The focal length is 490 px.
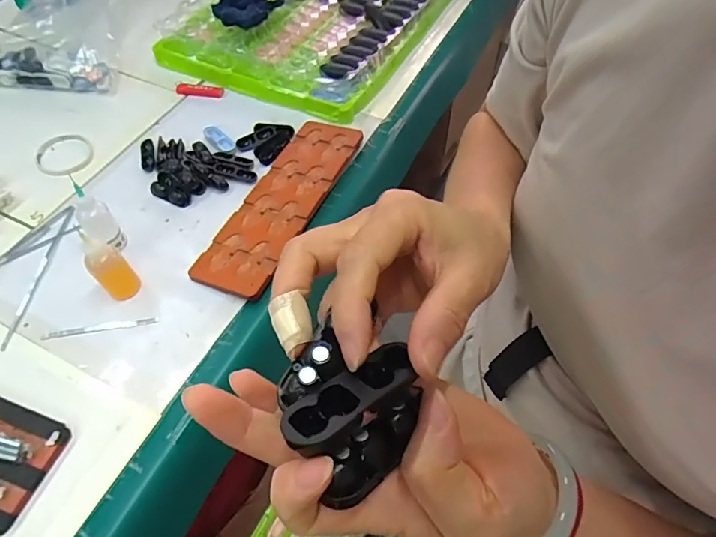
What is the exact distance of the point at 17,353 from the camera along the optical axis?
1.809ft

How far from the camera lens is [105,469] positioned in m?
0.481

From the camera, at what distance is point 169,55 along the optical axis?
2.841ft

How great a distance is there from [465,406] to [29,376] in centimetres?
50.9

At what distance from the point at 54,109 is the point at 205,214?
0.365 m

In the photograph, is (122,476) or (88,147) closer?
(122,476)

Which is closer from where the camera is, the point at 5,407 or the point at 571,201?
the point at 571,201

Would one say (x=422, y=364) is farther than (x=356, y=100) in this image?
No

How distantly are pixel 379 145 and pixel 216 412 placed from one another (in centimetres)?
63.8

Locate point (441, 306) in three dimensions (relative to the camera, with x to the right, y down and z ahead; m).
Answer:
(0.033, 0.015, 0.194)

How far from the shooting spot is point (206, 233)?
2.202ft

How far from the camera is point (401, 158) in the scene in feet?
2.660

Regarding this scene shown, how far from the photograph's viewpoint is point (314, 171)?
697 mm

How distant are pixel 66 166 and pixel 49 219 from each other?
113mm

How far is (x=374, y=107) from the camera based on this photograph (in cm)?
79.4

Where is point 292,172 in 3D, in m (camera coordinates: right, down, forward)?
(-0.094, -0.138, 0.700)

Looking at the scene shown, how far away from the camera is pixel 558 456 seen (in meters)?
0.244

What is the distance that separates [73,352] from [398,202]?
49.7cm

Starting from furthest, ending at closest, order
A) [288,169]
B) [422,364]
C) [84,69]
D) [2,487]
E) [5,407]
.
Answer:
[84,69] → [288,169] → [5,407] → [2,487] → [422,364]

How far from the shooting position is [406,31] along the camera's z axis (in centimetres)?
86.6

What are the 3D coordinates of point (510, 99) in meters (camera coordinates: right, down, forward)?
(0.108, -0.119, 0.344)

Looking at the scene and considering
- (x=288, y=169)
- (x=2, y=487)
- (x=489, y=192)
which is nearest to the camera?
(x=489, y=192)

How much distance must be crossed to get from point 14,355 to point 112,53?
57.3 centimetres
